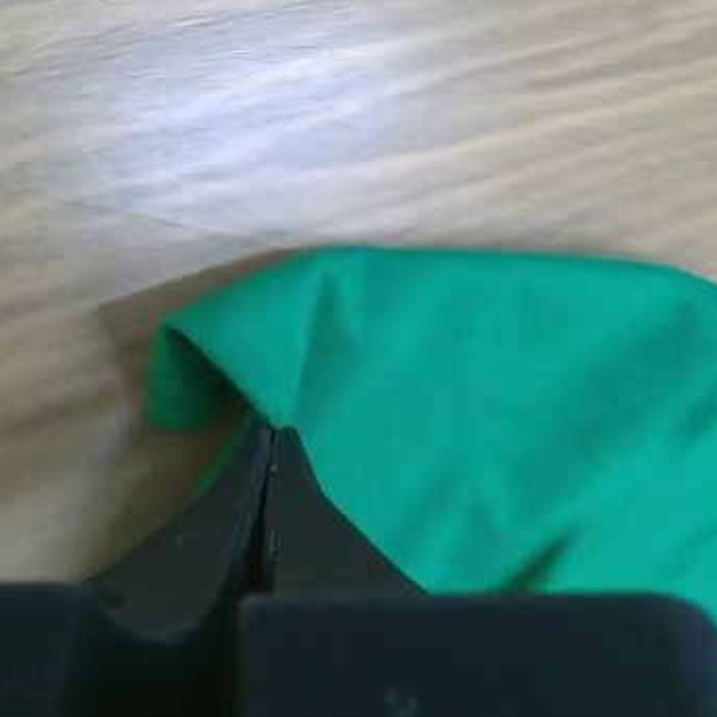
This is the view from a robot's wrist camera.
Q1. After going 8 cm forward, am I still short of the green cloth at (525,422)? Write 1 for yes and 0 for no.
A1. 0

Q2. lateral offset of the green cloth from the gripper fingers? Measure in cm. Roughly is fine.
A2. 7 to the right

